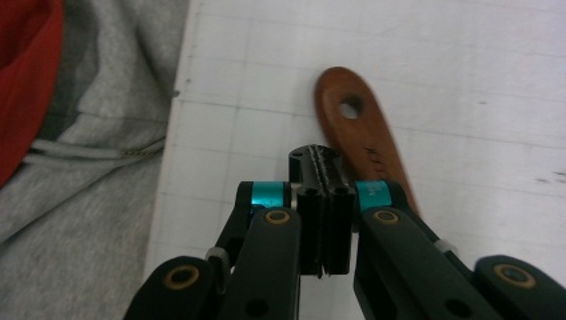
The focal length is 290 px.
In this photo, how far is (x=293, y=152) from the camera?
0.10 metres

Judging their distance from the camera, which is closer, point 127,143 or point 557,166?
point 557,166

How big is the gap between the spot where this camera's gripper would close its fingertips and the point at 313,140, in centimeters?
1.7

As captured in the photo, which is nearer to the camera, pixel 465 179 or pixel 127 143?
pixel 465 179

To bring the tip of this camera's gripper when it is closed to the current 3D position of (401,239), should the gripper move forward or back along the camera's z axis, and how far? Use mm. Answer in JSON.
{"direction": "back", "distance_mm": 52}

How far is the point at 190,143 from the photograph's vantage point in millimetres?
121

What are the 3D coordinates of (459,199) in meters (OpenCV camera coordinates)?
(0.071, 0.016, 0.116)

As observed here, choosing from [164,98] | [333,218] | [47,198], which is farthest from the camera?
[164,98]

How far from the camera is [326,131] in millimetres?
115

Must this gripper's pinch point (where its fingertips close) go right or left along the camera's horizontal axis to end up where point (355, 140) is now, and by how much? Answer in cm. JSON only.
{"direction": "right", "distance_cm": 1.9}

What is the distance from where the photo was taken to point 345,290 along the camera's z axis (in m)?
0.11

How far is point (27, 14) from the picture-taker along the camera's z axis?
179 millimetres

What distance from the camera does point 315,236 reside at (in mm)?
75

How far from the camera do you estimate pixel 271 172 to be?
119mm

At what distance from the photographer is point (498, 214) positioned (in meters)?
0.12

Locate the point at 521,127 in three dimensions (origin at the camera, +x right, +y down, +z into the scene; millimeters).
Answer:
(98, -13, 118)

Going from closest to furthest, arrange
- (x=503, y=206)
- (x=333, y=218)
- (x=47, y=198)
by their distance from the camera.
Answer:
1. (x=333, y=218)
2. (x=503, y=206)
3. (x=47, y=198)

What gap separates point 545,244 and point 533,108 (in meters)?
0.06

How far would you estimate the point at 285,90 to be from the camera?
0.403 feet

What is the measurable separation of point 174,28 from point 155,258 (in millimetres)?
173

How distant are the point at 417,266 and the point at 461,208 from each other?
0.08 meters

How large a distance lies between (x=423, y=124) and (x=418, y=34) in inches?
1.54

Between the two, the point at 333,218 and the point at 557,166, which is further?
the point at 557,166

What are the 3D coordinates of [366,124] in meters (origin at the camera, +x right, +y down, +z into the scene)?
(0.032, -0.013, 0.110)

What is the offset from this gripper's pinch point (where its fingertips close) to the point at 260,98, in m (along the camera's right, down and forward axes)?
(-0.018, -0.033, 0.010)

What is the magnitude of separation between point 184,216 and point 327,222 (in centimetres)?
6.7

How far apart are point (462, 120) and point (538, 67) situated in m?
0.04
